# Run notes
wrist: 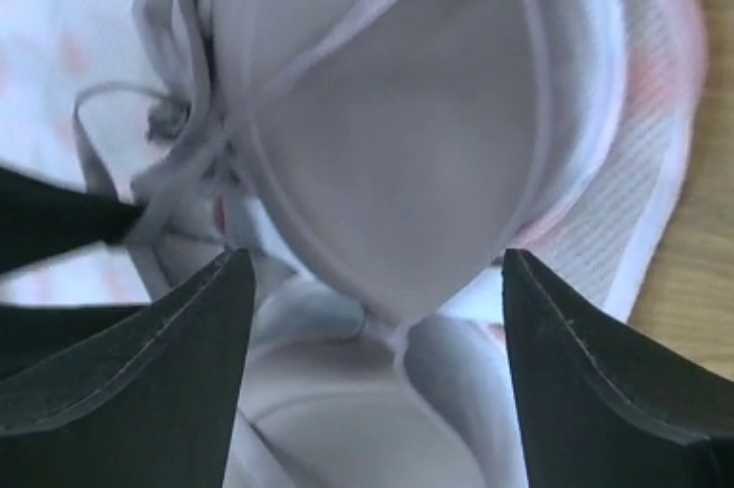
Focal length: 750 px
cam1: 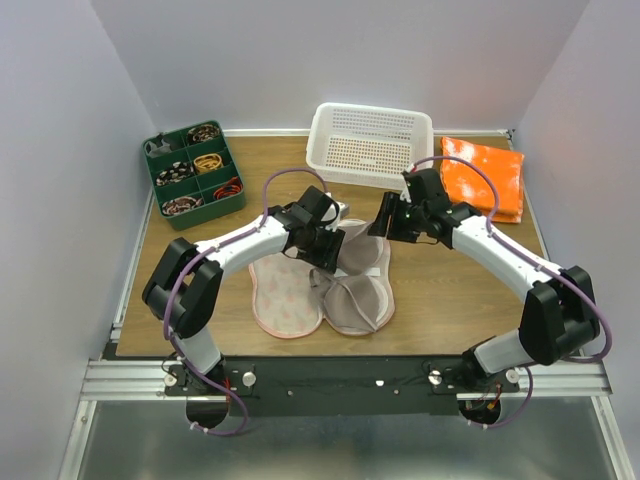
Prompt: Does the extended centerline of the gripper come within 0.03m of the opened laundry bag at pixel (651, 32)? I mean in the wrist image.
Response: no

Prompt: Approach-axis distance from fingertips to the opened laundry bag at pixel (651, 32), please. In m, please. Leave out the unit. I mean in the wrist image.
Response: 0.074

